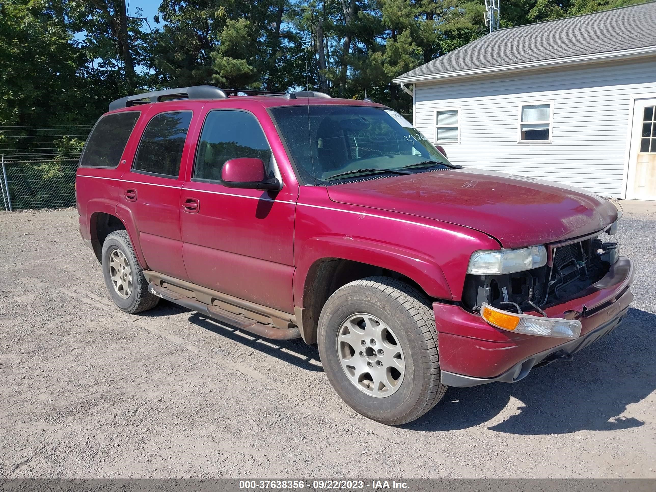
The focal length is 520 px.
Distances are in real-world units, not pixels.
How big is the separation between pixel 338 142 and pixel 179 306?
293 cm

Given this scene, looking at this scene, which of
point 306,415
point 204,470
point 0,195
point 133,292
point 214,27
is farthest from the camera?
point 214,27

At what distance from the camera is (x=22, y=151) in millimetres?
18359

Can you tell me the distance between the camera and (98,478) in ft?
9.50

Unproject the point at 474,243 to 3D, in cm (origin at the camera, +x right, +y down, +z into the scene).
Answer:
(77, -2, 276)

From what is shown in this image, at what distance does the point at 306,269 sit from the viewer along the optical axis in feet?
11.5

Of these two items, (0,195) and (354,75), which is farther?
(354,75)

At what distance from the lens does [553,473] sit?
2.83 m

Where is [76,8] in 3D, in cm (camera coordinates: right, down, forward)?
(-1047, -987, 2181)

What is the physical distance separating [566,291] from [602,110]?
39.2 ft

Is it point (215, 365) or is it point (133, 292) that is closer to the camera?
point (215, 365)

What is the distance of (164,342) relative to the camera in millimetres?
4777

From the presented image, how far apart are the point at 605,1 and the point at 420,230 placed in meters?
31.3

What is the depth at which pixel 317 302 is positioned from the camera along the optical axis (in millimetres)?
3652

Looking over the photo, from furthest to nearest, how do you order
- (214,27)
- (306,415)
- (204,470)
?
1. (214,27)
2. (306,415)
3. (204,470)

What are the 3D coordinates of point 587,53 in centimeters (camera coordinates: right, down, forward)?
(640, -473, 1291)

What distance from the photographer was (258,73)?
83.9 feet

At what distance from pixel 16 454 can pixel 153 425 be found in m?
0.78

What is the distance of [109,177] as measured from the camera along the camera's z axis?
5.27m

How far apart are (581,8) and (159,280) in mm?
30079

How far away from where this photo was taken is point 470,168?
455 centimetres

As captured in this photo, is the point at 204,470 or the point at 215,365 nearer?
the point at 204,470

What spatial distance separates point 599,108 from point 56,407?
45.4 ft
